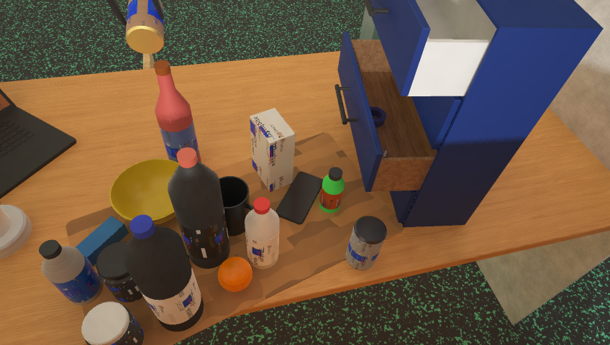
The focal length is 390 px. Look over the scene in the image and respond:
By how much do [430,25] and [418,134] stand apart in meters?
0.256

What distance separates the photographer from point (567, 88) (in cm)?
119.1

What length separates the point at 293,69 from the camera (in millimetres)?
1304

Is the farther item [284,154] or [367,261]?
[284,154]

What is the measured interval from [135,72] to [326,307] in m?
1.116

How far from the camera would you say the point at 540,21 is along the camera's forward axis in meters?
0.557

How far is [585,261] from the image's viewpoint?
1.223 metres

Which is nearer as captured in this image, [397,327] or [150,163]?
[150,163]

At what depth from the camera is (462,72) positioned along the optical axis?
1.989ft

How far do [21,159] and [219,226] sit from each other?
602 millimetres

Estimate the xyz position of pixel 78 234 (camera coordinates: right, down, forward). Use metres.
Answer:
(-0.497, 0.136, 0.864)

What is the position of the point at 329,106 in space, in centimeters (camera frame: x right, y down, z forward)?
(7.3, -19.9, 119.6)

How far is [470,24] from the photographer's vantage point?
708 millimetres

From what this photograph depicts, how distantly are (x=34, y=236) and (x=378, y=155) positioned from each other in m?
0.755

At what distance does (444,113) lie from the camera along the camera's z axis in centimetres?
68.4

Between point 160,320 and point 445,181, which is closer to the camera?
point 160,320

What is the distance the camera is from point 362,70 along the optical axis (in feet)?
3.559
